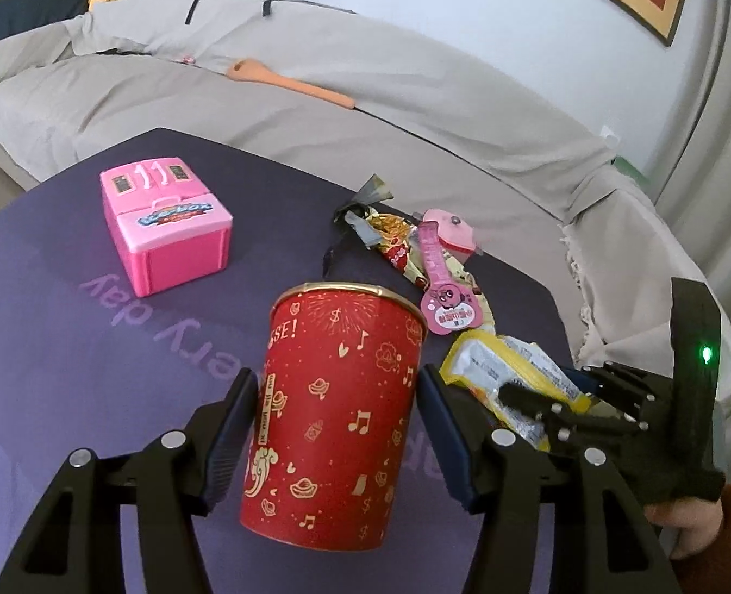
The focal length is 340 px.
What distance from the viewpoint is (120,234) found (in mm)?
165

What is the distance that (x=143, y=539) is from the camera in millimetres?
38

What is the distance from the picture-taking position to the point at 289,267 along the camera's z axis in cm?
25.5

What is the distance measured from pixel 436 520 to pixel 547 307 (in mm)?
295

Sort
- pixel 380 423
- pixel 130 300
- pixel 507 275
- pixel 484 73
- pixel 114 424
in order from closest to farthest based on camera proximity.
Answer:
pixel 380 423
pixel 114 424
pixel 130 300
pixel 507 275
pixel 484 73

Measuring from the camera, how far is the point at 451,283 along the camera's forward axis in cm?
27.0

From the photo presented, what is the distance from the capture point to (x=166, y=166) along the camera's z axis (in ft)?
0.705

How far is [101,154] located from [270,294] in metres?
0.298

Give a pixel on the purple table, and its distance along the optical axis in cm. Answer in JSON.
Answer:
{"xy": [67, 355], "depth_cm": 13.2}

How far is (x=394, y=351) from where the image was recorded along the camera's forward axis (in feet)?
0.344

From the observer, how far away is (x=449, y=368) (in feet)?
0.744

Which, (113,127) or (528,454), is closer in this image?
(528,454)

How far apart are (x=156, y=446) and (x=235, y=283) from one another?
0.557ft

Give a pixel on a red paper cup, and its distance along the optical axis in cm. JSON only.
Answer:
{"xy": [333, 414], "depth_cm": 9.1}

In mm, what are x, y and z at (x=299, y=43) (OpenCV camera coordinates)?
(-175, -748, 761)

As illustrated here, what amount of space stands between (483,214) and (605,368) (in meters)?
0.401

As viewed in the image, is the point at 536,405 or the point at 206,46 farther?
the point at 206,46

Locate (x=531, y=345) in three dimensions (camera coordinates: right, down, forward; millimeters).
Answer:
(131, 38, 238)

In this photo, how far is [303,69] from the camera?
80.0 centimetres
